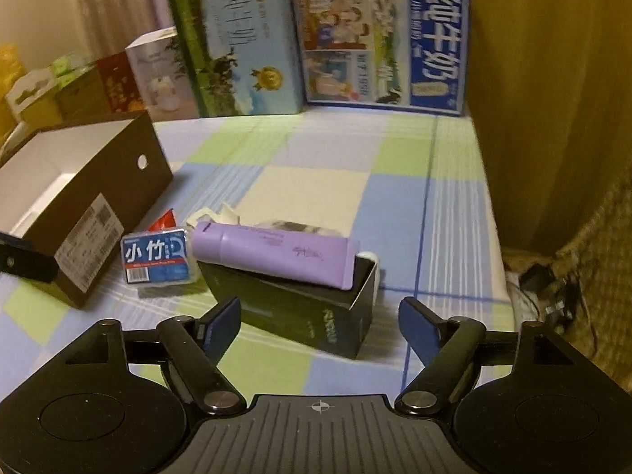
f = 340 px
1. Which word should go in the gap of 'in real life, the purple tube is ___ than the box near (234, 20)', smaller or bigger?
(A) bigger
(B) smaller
(B) smaller
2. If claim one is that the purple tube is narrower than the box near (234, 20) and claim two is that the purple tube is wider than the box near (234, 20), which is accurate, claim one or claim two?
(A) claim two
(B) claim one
(B) claim one
